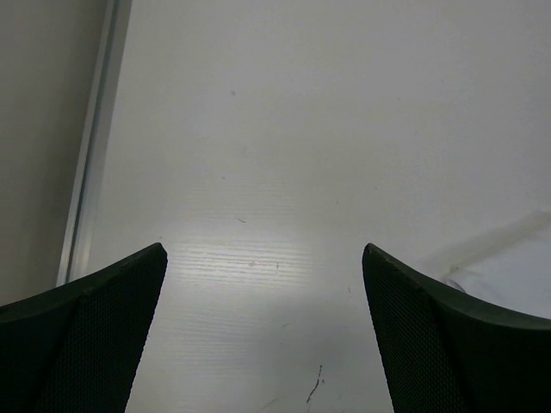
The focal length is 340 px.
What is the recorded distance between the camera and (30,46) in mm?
376

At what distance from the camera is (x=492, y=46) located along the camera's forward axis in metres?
0.45

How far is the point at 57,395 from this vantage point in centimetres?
7.6

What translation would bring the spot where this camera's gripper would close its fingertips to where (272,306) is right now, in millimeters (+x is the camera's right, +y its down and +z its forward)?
(3, 91, 226)

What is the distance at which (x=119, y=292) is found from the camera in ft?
0.34

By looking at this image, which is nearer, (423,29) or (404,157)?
(404,157)

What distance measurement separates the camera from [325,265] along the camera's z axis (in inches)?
15.19

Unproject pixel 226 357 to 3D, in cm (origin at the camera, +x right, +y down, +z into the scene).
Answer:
(-5.3, 16.0, 36.4)

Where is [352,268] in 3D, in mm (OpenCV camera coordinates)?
(88, 66, 384)

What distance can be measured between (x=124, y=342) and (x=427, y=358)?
8.9cm

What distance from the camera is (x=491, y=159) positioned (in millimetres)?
412

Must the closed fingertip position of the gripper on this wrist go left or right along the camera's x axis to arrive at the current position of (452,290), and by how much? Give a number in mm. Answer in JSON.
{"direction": "right", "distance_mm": 54}

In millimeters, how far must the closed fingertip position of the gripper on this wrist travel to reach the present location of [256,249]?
244

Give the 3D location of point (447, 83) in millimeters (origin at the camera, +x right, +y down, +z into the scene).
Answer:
(225, -165, 439)

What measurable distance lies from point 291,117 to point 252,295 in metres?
0.22

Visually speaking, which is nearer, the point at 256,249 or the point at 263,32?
the point at 256,249

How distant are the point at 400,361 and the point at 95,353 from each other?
0.285ft

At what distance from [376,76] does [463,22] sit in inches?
5.97

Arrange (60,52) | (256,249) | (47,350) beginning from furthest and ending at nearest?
(60,52) > (256,249) > (47,350)

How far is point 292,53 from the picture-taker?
453 millimetres

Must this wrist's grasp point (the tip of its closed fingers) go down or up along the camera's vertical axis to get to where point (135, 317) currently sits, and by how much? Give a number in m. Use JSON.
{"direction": "down", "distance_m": 0.020}

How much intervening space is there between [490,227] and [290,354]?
0.896 feet

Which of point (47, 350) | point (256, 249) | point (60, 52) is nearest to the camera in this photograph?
point (47, 350)

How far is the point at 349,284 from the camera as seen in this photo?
1.247 ft

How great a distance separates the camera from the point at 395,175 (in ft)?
1.34

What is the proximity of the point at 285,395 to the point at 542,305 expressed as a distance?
11.84 inches

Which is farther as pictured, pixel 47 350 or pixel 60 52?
pixel 60 52
